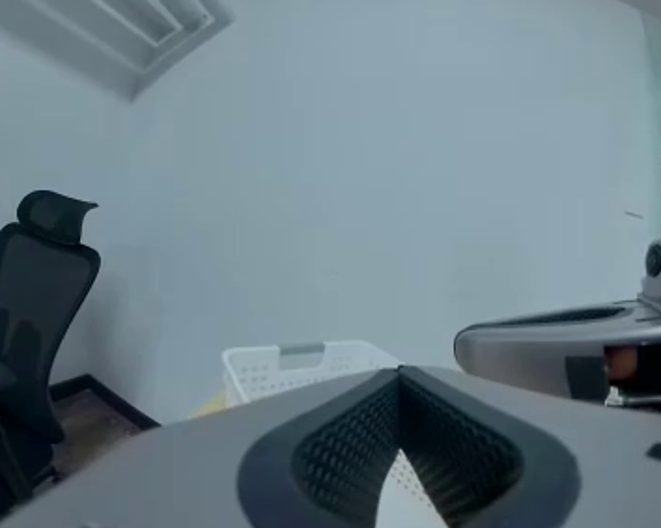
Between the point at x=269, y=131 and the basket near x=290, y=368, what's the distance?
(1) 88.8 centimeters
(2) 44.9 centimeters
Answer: 1
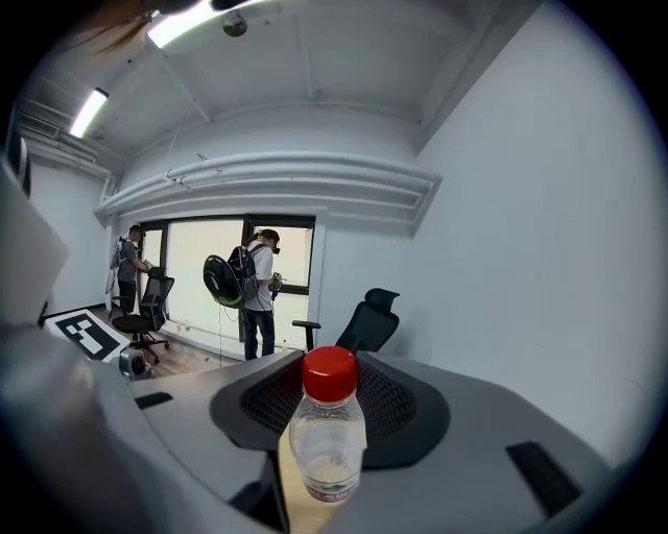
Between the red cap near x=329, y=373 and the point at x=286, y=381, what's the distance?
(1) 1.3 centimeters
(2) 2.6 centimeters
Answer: 2
